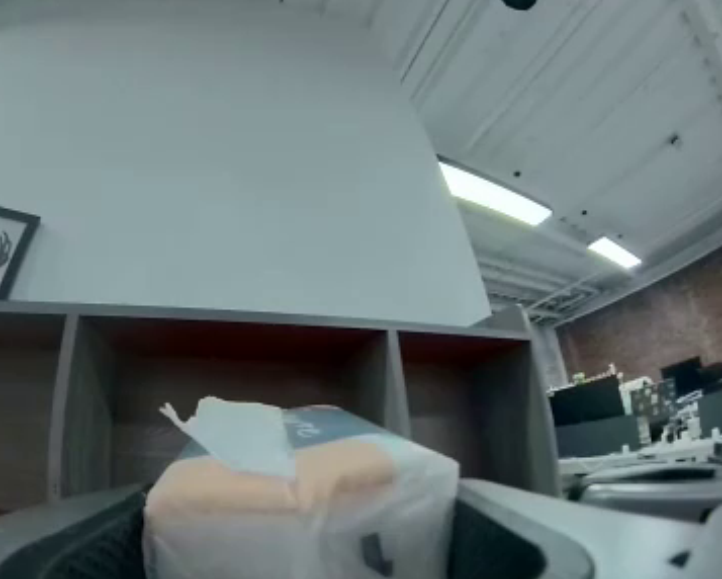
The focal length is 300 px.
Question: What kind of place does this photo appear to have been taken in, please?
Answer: It appears to be an indoor office or workspace with a white ceiling and a brick wall in the background.

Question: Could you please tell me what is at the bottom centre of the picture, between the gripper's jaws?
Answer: It is a plastic-wrapped package that looks like a pack of tissues, with a white piece sticking up from the top.

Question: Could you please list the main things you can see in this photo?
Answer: I can see a soft plastic-wrapped package in a gripper, a wooden shelf unit, a white wall, part of a framed picture, ceiling lights, a brick wall and some cluttered desks.

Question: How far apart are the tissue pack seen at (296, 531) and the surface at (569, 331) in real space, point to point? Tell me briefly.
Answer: 598.6 centimetres or so.

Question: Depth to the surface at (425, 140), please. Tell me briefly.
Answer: Roughly 86.6 centimetres.

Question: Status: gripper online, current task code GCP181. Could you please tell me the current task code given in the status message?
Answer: The current task code is GCP181.

